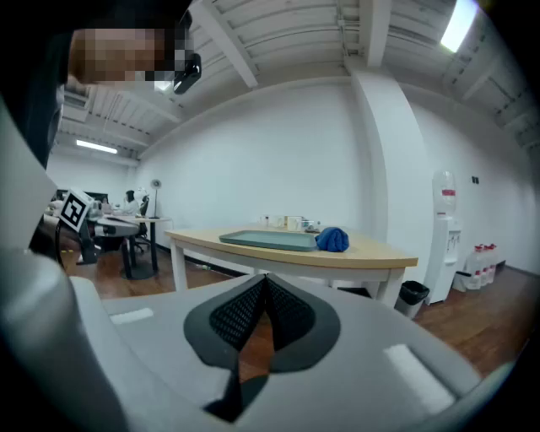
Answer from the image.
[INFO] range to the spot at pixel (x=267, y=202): 1407 mm.
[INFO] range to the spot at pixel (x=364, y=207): 1049 mm.
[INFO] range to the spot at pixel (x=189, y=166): 1986 mm.
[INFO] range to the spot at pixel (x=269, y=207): 1393 mm.
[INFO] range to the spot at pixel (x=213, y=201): 1721 mm.
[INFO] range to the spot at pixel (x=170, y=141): 2329 mm.
